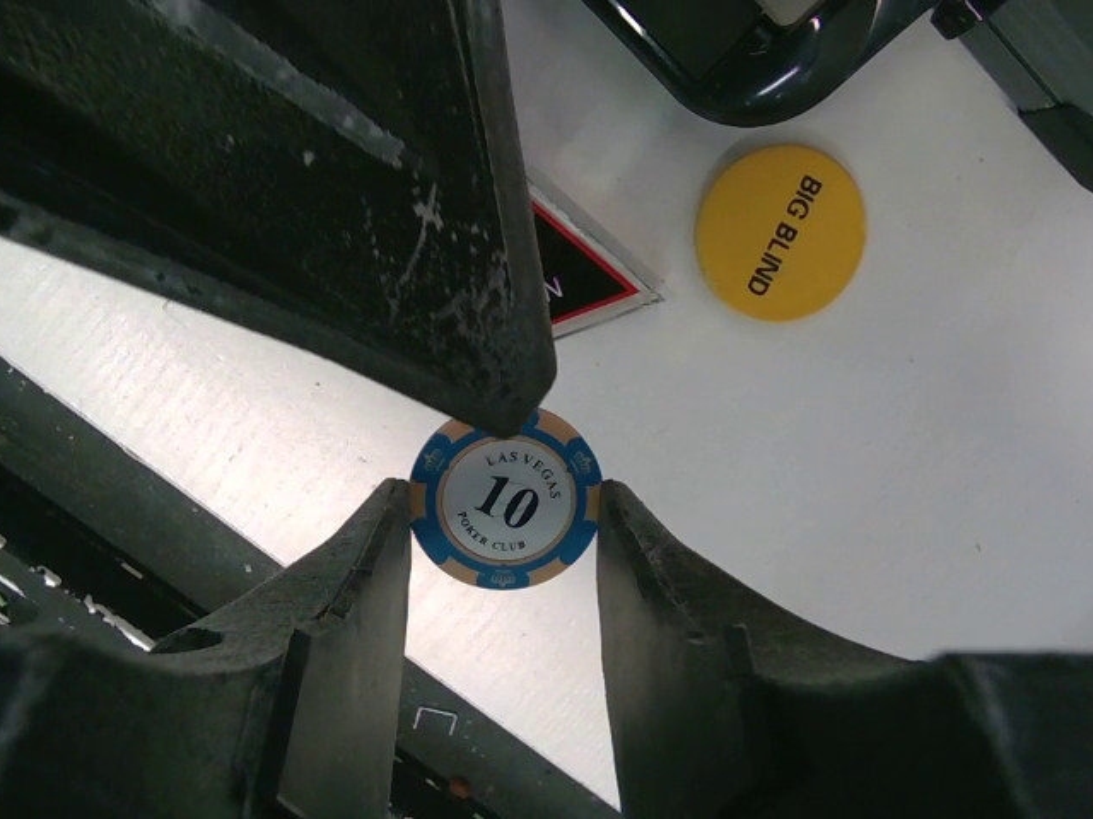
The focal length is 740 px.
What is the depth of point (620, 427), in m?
0.21
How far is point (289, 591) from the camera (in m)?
0.09
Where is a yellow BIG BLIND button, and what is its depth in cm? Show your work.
Location: (783, 212)
Edge pixels: (780, 147), (780, 319)
Apparent span = 319 − 147 = 172 px
Actual span ≈ 4.6 cm
Distance from the camera = focal length × actual span ÷ apparent span = 740 × 4.6 ÷ 172 = 19.8 cm
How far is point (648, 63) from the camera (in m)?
0.18
